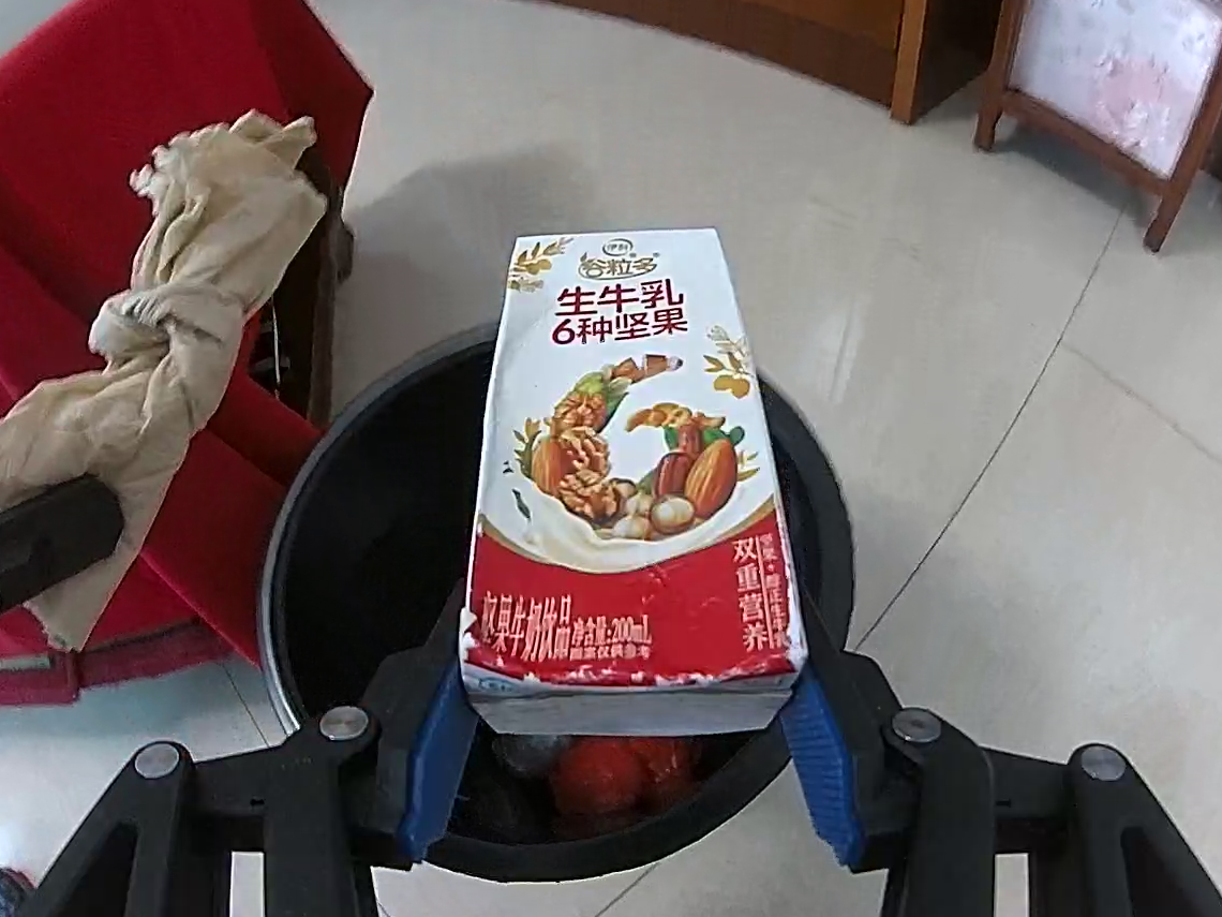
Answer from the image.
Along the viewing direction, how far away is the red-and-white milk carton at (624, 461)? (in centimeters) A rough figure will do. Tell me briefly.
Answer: From the lens, the red-and-white milk carton at (624, 461) is about 11 centimeters away.
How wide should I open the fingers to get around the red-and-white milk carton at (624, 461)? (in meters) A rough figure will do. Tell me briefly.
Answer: The physical width of the red-and-white milk carton at (624, 461) comes out to 0.05 meters.
